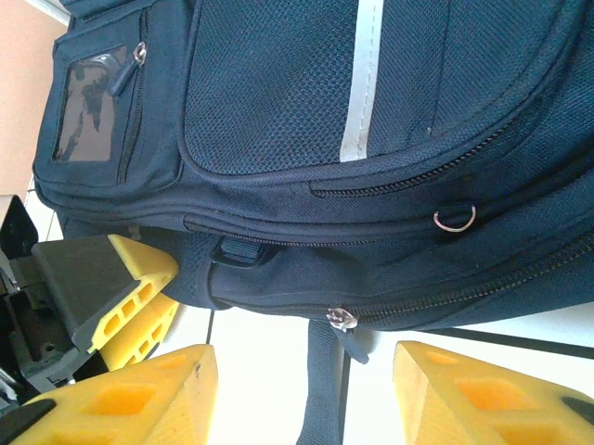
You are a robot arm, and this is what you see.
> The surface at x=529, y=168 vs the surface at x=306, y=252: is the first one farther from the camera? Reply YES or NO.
NO.
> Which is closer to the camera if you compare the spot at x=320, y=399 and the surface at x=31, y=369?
The surface at x=31, y=369.
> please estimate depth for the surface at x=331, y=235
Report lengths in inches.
5.4 in.
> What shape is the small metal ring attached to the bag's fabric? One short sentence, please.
The metal ring is D-shaped.
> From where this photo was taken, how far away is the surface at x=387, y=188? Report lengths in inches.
4.5 in.
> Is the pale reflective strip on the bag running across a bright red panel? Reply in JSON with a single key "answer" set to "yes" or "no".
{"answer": "no"}
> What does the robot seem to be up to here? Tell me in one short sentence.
It seems to be reaching toward a dark backpack-like bag, perhaps to handle its zippers or straps.
